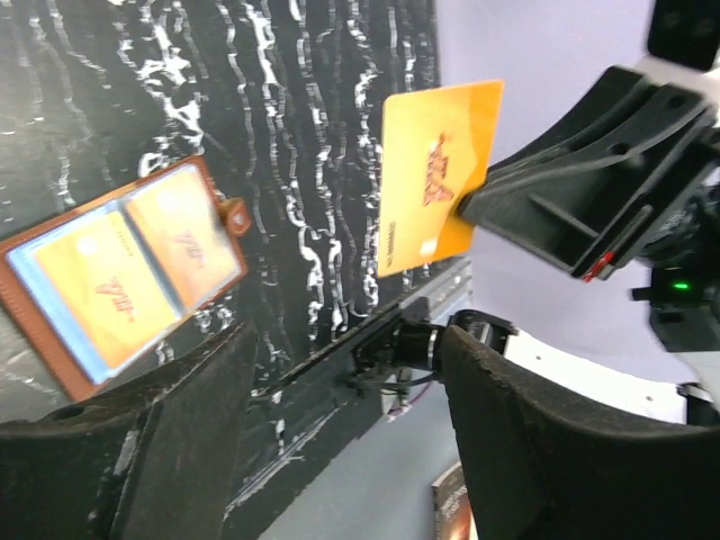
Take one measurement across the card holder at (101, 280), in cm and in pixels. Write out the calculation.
Real size ≈ 15.8 cm
Edges: (26, 333), (217, 193)
Size in pixels = sqrt((217 - 26)^2 + (333 - 193)^2) = 237 px
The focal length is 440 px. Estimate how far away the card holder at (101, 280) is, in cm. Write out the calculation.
Depth = focal length * real size / size in pixels = 440 * 15.8 / 237 = 29.3 cm
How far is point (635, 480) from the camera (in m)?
0.050
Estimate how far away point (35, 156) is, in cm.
24.4
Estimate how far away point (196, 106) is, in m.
0.329
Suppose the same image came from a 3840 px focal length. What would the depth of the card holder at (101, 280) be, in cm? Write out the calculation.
Depth = focal length * real size / size in pixels = 3840 * 15.8 / 237 = 256.0 cm
